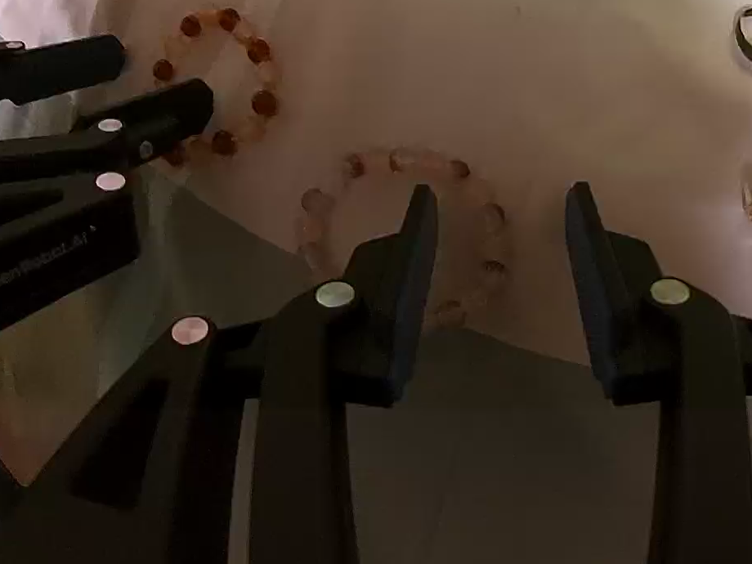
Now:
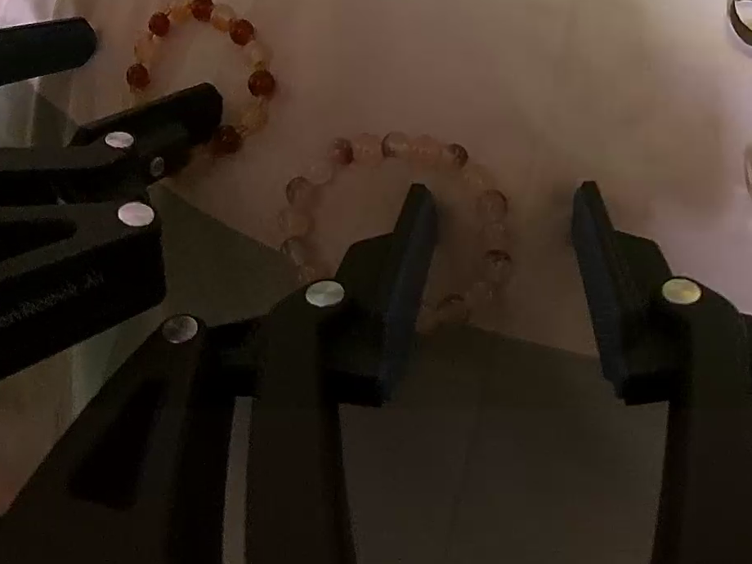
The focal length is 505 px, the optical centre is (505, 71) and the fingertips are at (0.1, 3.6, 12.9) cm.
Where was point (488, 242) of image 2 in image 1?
[485, 252]
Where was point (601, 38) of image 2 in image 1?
[604, 57]
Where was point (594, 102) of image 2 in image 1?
[594, 120]
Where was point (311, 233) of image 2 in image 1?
[325, 238]
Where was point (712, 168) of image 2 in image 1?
[708, 186]
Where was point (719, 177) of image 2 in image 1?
[715, 196]
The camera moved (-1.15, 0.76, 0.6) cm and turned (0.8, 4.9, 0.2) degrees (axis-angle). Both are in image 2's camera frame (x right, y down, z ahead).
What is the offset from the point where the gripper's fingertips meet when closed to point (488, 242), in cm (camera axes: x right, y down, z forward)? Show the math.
In image 1: (485, 252)
Lens distortion: small
With the camera's turn undone = (485, 252) rotated by (-0.8, -4.9, -0.2) degrees = (442, 261)
Shift in x = 442 − 488 = -46 px
Pixels from centre = 442 − 505 = -63 px
Depth = (focal length × move right − pixels from centre × move ahead) / shift = (505 × (-1.15) − (-63) × 0.6) / (-46) = (-580.75 − (-37.8)) / (-46) = -542.95 / (-46) = 11.8 cm
Right of the camera ≈ -0.4 cm
Down from the camera ≈ 4.2 cm
Offset = (right, down, depth) − fingertips = (-0.4, 4.2, 11.8) − (0.1, 3.6, 12.9) = (-0.5, 0.6, -1.1) cm
Would closing now pinch that exact spot? yes
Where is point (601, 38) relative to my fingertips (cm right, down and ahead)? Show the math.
In image 1: (604, 57)
Lens distortion: small
With the camera's turn undone = (604, 57) rotated by (-0.8, -4.9, -0.2) degrees = (560, 64)
Shift in x = 560 − 601 = -41 px
Pixels from centre = 560 − 505 = 55 px
Depth = (focal length × move right − pixels from centre × move ahead) / shift = (505 × (-1.15) − 55 × 0.6) / (-41) = (-580.75 − 33) / (-41) = -613.75 / (-41) = 15.0 cm
Right of the camera = (x − centre x) × depth / focal length = (601 − 505) × 15.0 / 505 = 2.9 cm
Down from the camera = (y − centre y) × depth / focal length = (38 − 71) × 15.0 / 505 = -1.0 cm
Offset = (right, down, depth) − fingertips = (2.9, -1.0, 15.0) − (0.1, 3.6, 12.9) = (2.8, -4.6, 2.1) cm
Would closing now pinch that exact spot? no
